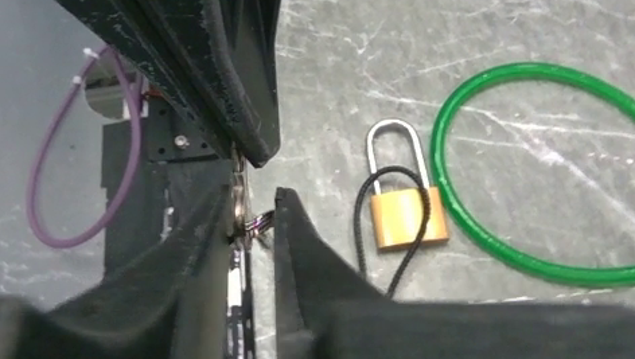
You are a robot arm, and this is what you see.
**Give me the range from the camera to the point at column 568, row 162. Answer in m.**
0.505 meters

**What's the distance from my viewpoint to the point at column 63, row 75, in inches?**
22.4 inches

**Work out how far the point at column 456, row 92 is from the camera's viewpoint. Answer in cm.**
52.5 centimeters

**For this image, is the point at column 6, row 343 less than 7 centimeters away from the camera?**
yes

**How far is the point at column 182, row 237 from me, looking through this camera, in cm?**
10.6 centimeters

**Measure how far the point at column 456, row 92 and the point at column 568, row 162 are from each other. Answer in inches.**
4.3 inches

